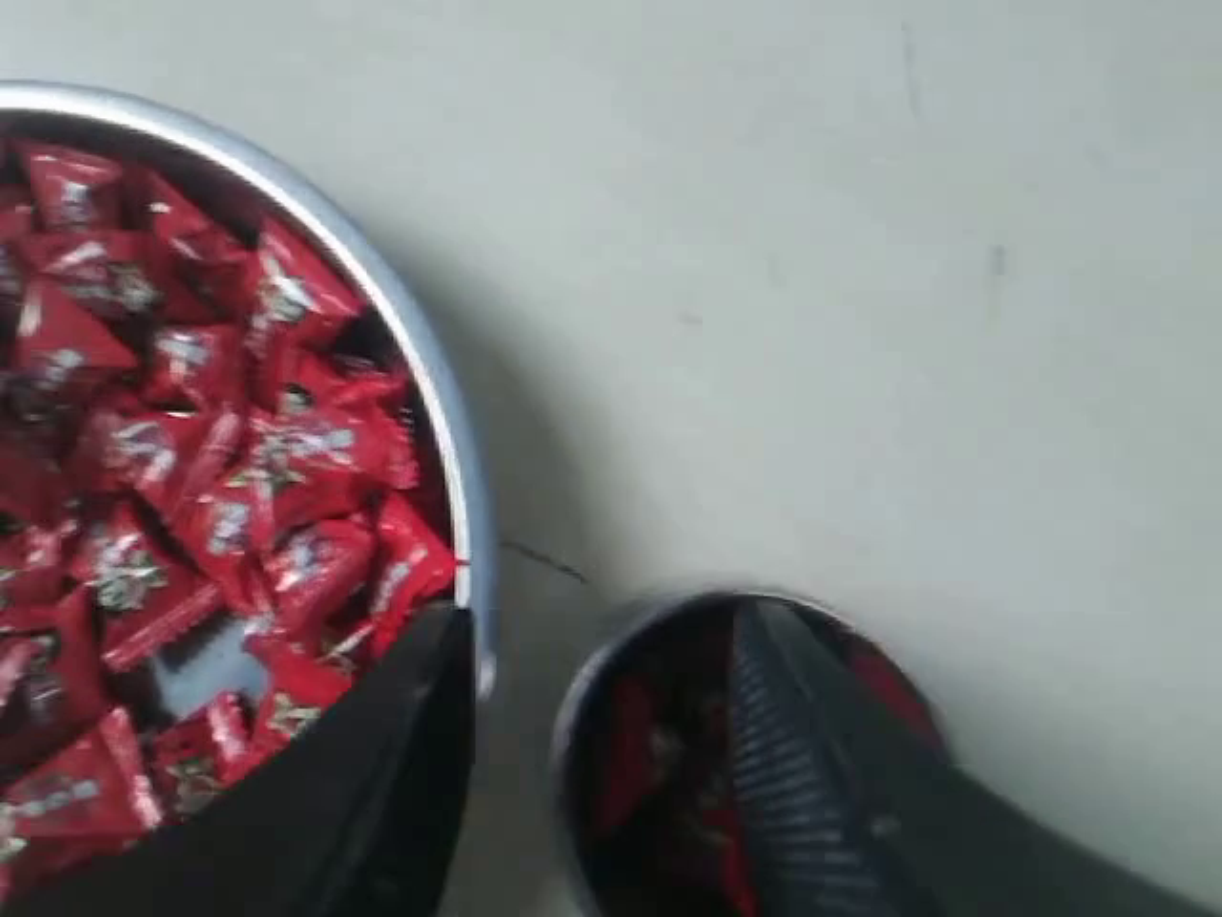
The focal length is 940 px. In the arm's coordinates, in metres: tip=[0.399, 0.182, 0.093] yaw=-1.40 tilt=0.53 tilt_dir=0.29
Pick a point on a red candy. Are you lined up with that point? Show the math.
Red candy: pixel (149, 600)
Going straight down, the gripper lands at: (616, 648)
Gap right in the picture ≈ -0.111 m
Gap up in the picture ≈ 0.006 m
Picture right, in the arm's axes = (cos(yaw), sin(yaw)) = (cos(-1.40), sin(-1.40)) = (0.170, -0.985)
Picture up, in the arm's axes = (-sin(yaw), cos(yaw)) = (0.985, 0.170)
Move = gap right · picture right + gap up · picture up = -0.111 · (0.170, -0.985) + 0.006 · (0.985, 0.170) = (-0.013, 0.110) m
New position = tip + move = (0.399, 0.182) + (-0.013, 0.110) = (0.386, 0.292) m
Distance to move = √((-0.013)² + 0.110²) = 0.111 m
Lined up (within 0.02 m)? 0.111 ≥ 0.02, so no
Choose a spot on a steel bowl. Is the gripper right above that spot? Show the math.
Steel bowl: pixel (239, 182)
Going straight down, the gripper lands at: (616, 648)
Gap right in the picture ≈ -0.091 m
Gap up in the picture ≈ 0.102 m
Picture right, in the arm's axes = (cos(yaw), sin(yaw)) = (cos(-1.40), sin(-1.40)) = (0.170, -0.985)
Picture up, in the arm's axes = (-sin(yaw), cos(yaw)) = (0.985, 0.170)
Move = gap right · picture right + gap up · picture up = -0.091 · (0.170, -0.985) + 0.102 · (0.985, 0.170) = (0.085, 0.107) m
New position = tip + move = (0.399, 0.182) + (0.085, 0.107) = (0.484, 0.289) m
Distance to move = √(0.085² + 0.107²) = 0.137 m
Lined up (within 0.02 m)? 0.137 ≥ 0.02, so no
